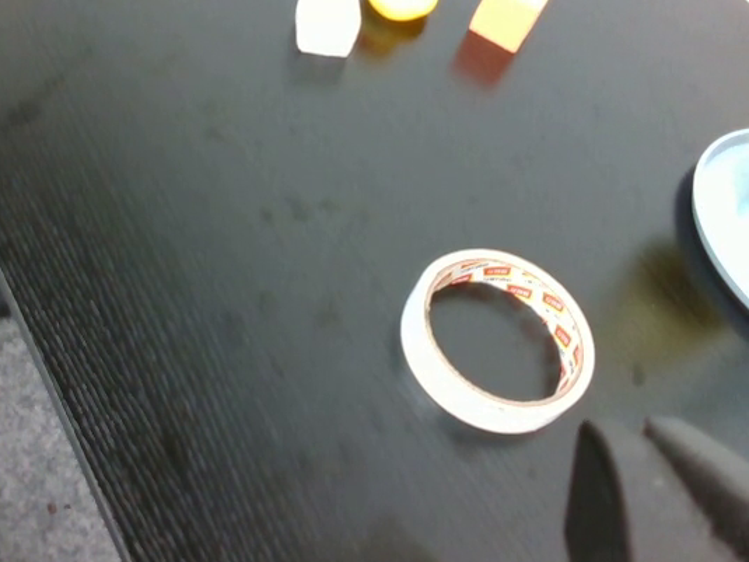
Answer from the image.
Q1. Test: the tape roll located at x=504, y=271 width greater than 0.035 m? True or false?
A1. True.

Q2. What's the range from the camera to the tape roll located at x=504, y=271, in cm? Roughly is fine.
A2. Around 42 cm.

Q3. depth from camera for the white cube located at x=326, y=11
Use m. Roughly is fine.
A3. Around 0.47 m.

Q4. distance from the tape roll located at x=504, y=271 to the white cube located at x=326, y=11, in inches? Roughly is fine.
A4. About 7 in, straight-line.

